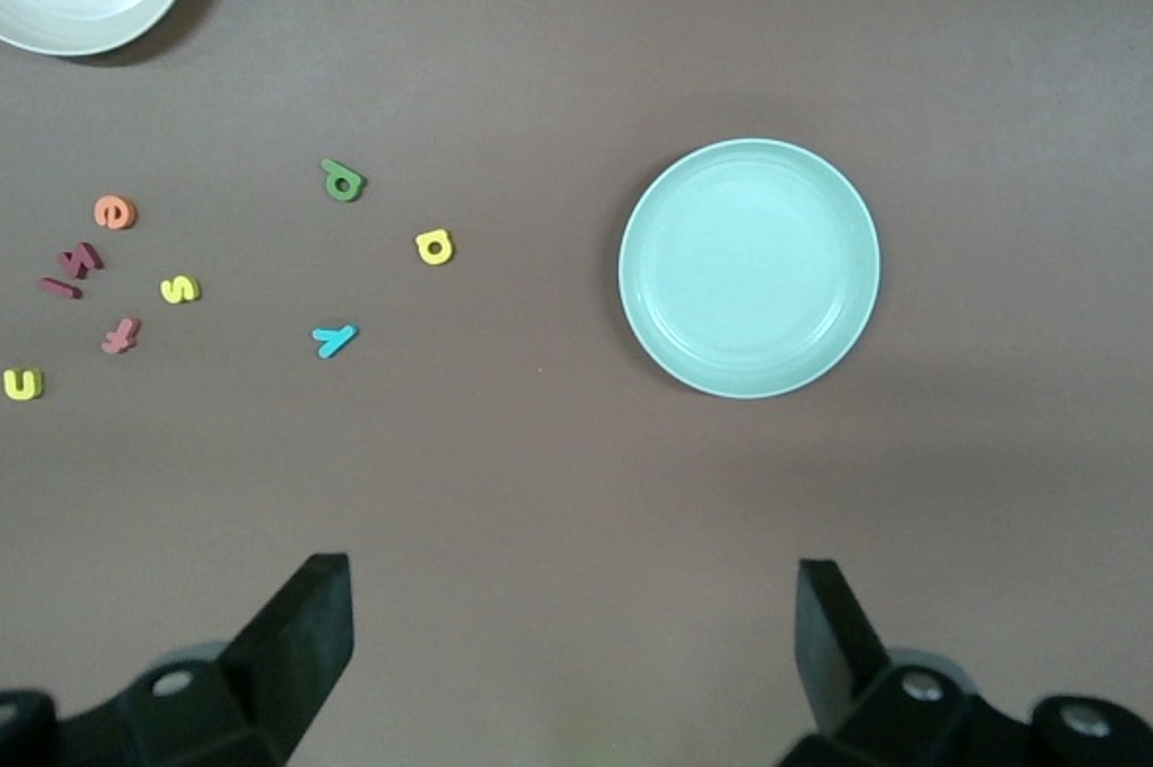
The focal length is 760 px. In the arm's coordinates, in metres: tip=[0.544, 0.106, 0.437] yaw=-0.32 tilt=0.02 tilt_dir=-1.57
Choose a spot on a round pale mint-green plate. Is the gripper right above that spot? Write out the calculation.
Round pale mint-green plate: at (750, 243)
Going straight down, the gripper lands at: (609, 303)
Gap right in the picture ≈ 0.110 m
Gap up in the picture ≈ 0.046 m
Picture right, in the arm's axes = (cos(yaw), sin(yaw)) = (cos(-0.32), sin(-0.32)) = (0.949, -0.315)
Picture up, in the arm's axes = (-sin(yaw), cos(yaw)) = (0.315, 0.949)
Move = gap right * picture right + gap up * picture up = 0.110 * (0.949, -0.315) + 0.046 * (0.315, 0.949) = (0.119, 0.009) m
Target = tip + move = (0.544, 0.106) + (0.119, 0.009) = (0.663, 0.115) m
Distance to move = sqrt(0.119^2 + 0.009^2) = 0.119 m
Lined up (within 0.02 m)? 0.119 >= 0.02, so no
